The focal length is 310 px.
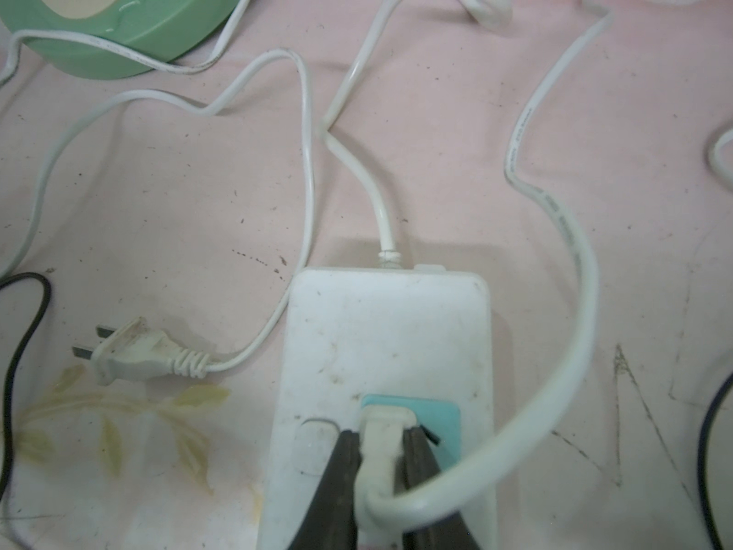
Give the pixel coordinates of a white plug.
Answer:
(382, 440)

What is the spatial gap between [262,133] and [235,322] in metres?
0.103

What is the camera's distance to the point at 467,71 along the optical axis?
0.561 feet

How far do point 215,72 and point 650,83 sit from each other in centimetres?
25.1

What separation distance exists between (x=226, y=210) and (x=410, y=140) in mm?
107

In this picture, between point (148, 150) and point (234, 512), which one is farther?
point (148, 150)

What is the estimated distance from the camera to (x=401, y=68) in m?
0.178

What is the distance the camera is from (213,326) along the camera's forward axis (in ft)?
0.515

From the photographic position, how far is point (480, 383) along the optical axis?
0.335ft

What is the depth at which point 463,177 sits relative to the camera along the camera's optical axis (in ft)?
0.509

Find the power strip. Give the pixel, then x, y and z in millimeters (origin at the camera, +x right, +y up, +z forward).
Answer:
[389,333], at (8, -19, 109)

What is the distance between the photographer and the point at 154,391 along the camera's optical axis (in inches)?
6.05

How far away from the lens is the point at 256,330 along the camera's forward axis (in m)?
0.153

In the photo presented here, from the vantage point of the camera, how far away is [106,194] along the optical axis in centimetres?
18.8

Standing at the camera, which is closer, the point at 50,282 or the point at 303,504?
the point at 303,504

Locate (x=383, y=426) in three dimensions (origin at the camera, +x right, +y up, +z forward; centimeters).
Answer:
(0.5, -4.3, 9.4)

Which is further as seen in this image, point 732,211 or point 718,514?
point 732,211

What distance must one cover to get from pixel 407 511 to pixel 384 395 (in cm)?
4.4

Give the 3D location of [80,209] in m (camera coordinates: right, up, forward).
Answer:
(-0.170, 0.036, 0.189)
